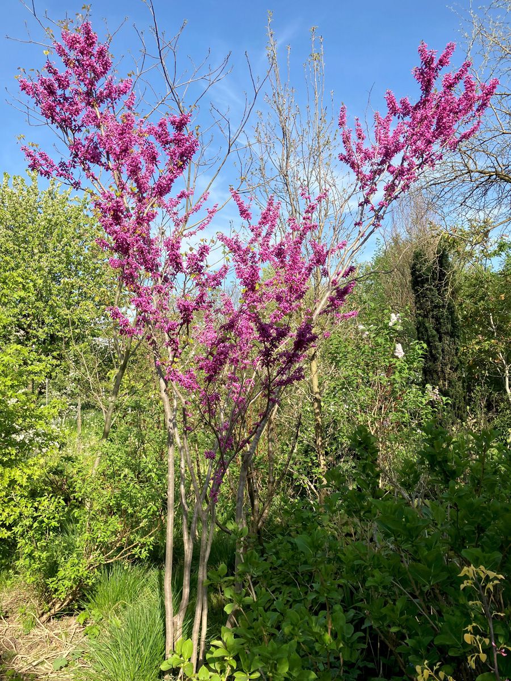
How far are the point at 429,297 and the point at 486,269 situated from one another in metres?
1.74

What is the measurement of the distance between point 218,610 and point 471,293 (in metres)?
10.6

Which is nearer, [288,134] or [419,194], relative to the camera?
[288,134]

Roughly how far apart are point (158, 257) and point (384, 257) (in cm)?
2072

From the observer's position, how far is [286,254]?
2980mm

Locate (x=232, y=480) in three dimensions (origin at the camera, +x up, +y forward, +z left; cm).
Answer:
(-163, 508, 27)

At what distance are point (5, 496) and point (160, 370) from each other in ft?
8.94

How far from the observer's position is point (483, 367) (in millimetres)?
11766

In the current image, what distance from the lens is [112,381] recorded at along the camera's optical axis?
25.6 feet

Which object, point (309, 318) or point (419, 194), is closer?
point (309, 318)

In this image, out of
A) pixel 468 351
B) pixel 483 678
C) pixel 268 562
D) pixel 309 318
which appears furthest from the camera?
pixel 468 351

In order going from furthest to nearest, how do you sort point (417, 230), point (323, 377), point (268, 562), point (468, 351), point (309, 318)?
point (417, 230) > point (468, 351) > point (323, 377) > point (309, 318) > point (268, 562)

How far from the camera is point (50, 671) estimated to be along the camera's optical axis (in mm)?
3518

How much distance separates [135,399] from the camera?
647cm

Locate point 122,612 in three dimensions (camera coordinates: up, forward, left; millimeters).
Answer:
(-2422, 3895, 1185)

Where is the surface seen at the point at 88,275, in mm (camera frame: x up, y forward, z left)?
(1963, 13219, 5049)

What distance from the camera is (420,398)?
611 centimetres

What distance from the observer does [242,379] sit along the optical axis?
2.95 metres

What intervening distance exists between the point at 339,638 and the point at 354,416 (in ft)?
15.4

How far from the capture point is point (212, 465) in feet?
9.56

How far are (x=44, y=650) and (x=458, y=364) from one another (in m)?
11.2

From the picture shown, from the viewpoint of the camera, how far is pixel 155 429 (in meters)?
5.89

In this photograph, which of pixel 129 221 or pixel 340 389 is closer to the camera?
pixel 129 221
